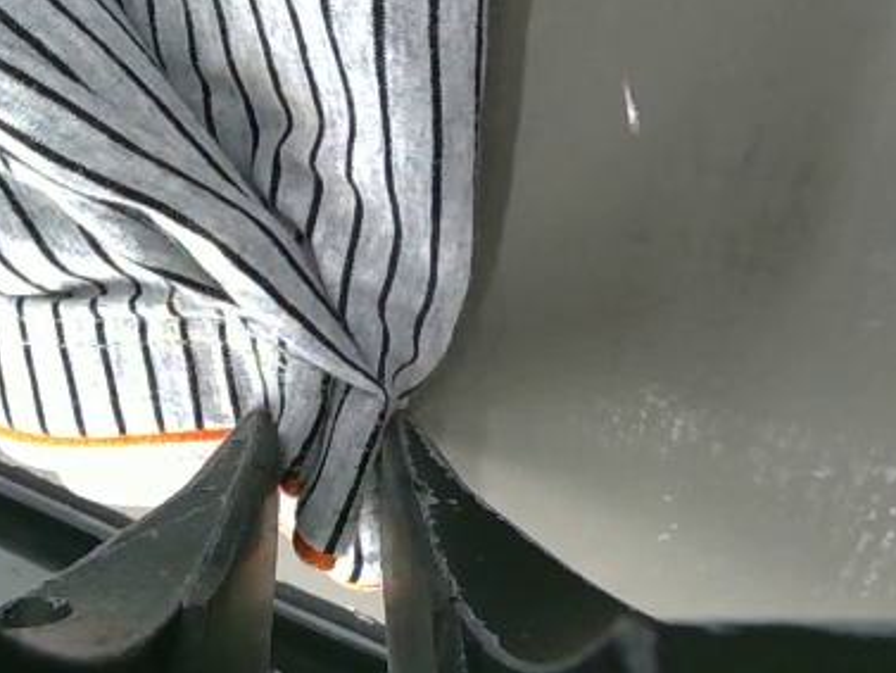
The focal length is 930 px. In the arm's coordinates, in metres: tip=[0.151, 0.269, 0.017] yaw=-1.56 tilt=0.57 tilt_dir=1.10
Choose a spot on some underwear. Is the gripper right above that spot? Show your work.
Underwear: at (236, 32)
Where the gripper would land: (330, 429)
Error right in the picture ≈ -0.013 m
Error up in the picture ≈ 0.063 m
Picture right, in the arm's axes = (cos(yaw), sin(yaw)) = (cos(-1.56), sin(-1.56)) = (0.011, -1.000)
Picture up, in the arm's axes = (-sin(yaw), cos(yaw)) = (1.000, 0.011)
Move = error right × picture right + error up × picture up = -0.013 × (0.011, -1.000) + 0.063 × (1.000, 0.011) = (0.063, 0.014) m
Target = tip + move = (0.151, 0.269) + (0.063, 0.014) = (0.214, 0.283) m
Distance to move = √(0.063² + 0.014²) = 0.065 m
Lined up (within 0.02 m)? 0.065 ≥ 0.02, so no
